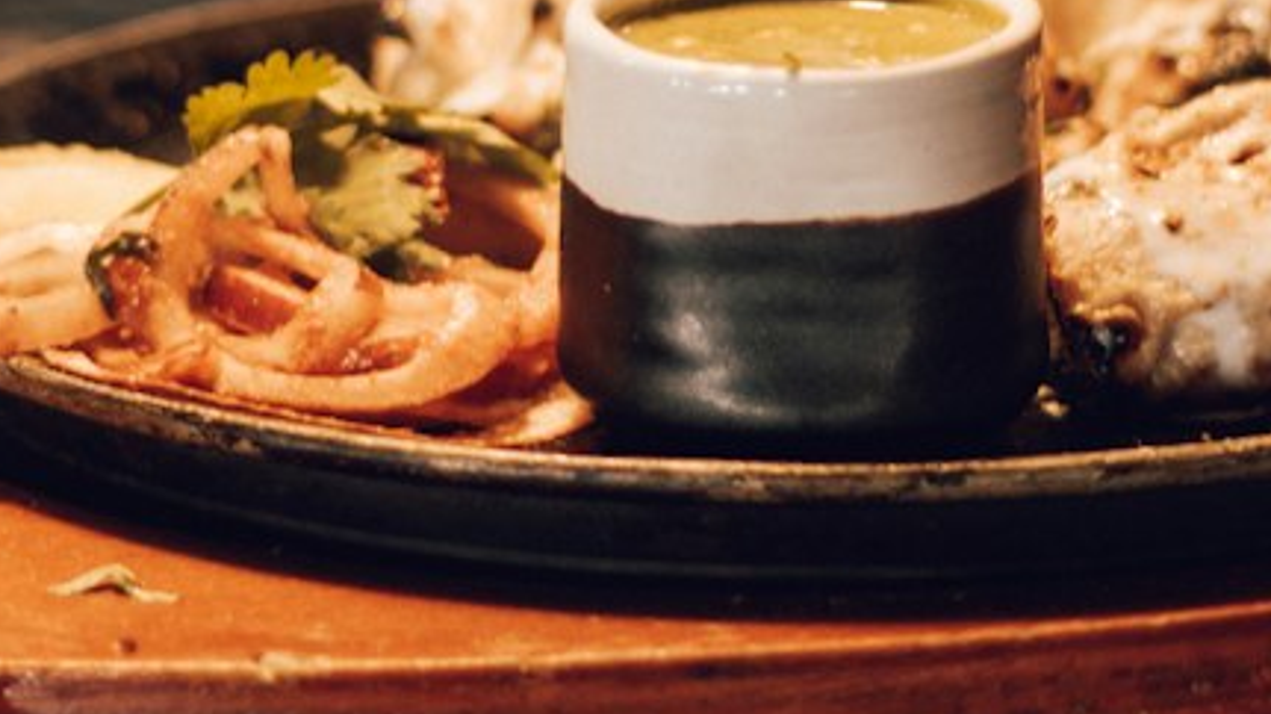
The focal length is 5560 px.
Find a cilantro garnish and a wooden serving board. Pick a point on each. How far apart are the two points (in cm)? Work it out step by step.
Cilantro garnish: at (358, 148), depth ≈ 68.7 cm
Wooden serving board: at (688, 700), depth ≈ 60.7 cm
Difference across the image ≈ 7.5 cm
Depth difference = 68.7 - 60.7 = 8.0 cm
Distance = √(difference across the image² + depth difference²) = √(7.5² + 8.0²) = 11.0 cm
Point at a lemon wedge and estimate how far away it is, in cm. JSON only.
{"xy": [28, 187], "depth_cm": 70.4}
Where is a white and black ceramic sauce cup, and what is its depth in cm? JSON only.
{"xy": [806, 199], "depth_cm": 62.0}
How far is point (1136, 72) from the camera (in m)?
0.713
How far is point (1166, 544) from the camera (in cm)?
62.4
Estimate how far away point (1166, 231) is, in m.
0.641
